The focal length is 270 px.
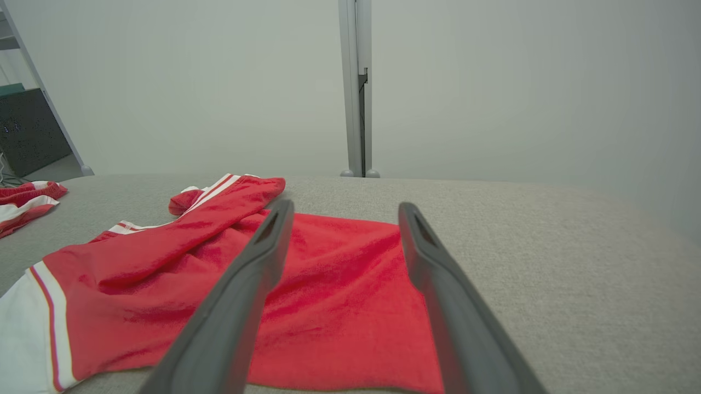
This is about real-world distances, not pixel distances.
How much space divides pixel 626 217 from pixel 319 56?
0.611 meters

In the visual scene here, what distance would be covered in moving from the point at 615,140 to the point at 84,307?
91.4 cm

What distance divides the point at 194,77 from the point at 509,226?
0.780 meters

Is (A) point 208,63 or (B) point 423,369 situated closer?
(B) point 423,369

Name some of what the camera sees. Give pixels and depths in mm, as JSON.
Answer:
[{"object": "red cloth", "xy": [329, 284], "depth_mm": 219}]

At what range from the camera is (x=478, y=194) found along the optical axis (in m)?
0.374

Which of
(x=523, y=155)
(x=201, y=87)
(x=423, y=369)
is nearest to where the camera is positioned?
(x=423, y=369)

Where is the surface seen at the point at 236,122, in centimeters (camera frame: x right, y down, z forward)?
(-30.6, -19.8, 73.0)

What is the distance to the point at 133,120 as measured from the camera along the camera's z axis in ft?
2.586

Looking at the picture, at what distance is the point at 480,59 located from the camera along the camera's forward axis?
1.823 feet

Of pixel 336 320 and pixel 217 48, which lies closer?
pixel 336 320

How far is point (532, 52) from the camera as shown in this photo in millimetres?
530

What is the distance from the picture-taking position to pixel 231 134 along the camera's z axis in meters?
0.752

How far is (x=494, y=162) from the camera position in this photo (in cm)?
65.8

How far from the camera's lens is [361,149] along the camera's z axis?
0.720 m

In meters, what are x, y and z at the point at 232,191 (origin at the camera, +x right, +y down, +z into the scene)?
(-0.138, -0.003, 0.318)

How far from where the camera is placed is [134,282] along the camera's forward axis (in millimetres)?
231

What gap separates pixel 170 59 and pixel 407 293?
0.807 m
